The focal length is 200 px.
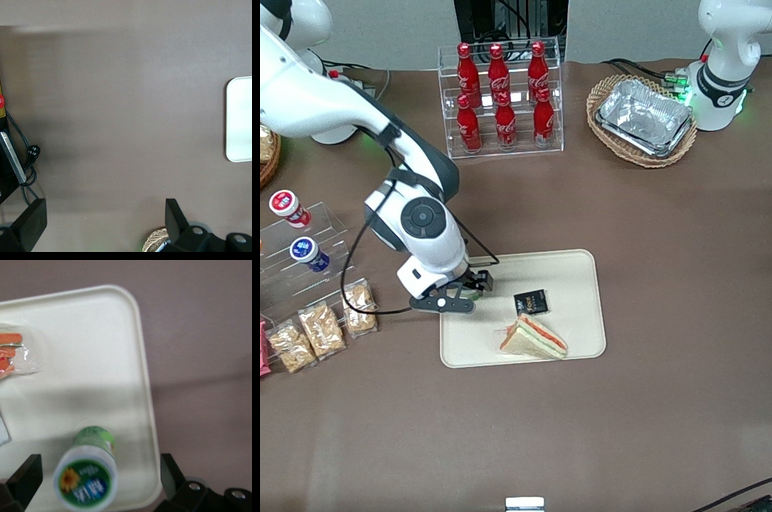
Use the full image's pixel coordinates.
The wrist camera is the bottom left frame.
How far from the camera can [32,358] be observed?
231mm

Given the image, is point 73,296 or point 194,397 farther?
point 194,397

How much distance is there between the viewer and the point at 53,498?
0.827ft

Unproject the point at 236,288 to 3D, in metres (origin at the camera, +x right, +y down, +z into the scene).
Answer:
(0.130, -0.116, 0.243)

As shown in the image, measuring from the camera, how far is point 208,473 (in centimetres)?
26.5

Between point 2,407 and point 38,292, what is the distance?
144 millimetres

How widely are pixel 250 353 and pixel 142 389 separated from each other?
5.47 inches

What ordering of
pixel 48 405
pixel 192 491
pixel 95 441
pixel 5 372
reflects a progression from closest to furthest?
pixel 192 491, pixel 95 441, pixel 5 372, pixel 48 405

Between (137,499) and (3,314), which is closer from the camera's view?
(3,314)

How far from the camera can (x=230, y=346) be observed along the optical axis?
25.0 cm

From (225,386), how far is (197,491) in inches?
7.46

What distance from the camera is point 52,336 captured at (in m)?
0.233

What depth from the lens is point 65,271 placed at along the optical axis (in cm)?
22.9

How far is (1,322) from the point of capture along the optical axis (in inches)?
8.90

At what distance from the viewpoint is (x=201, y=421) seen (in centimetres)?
25.7

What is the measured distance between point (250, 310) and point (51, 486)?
326 millimetres

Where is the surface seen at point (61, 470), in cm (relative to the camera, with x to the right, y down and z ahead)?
(-5.1, 6.6, 15.5)
